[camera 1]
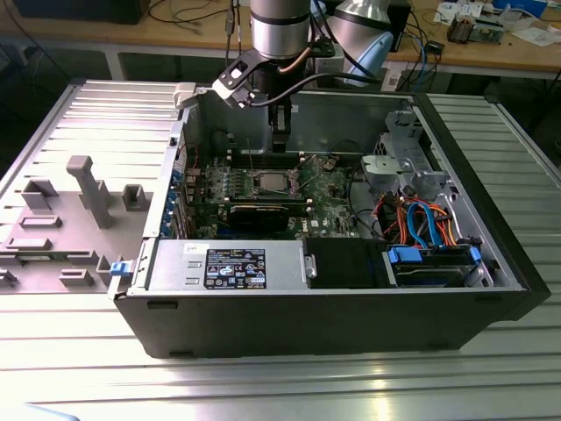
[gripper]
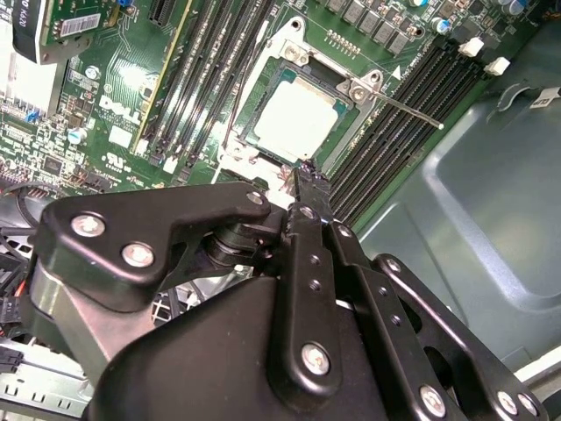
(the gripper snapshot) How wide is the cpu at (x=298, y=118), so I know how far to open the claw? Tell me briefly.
That'd be about 43 millimetres.
